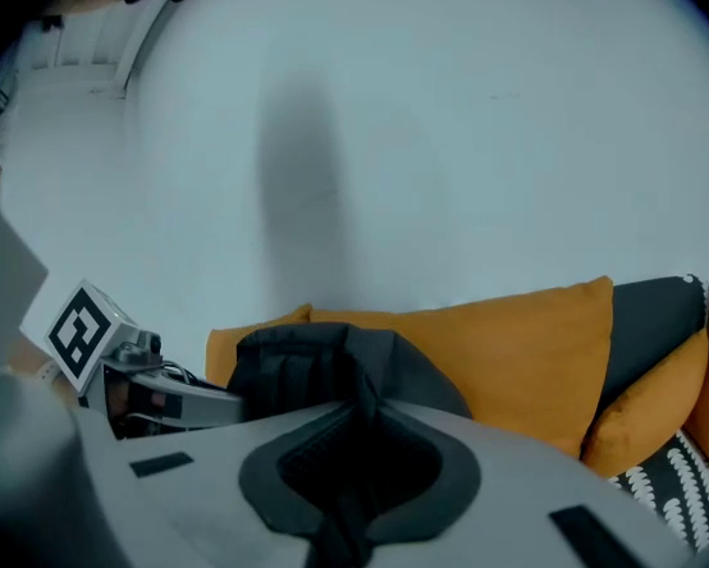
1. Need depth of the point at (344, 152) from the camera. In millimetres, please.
356 mm
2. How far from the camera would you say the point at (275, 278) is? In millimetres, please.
544 mm
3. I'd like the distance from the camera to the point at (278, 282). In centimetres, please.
54.4 cm
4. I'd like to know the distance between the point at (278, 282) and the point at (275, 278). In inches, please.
0.5 in
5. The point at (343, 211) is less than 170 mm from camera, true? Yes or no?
no
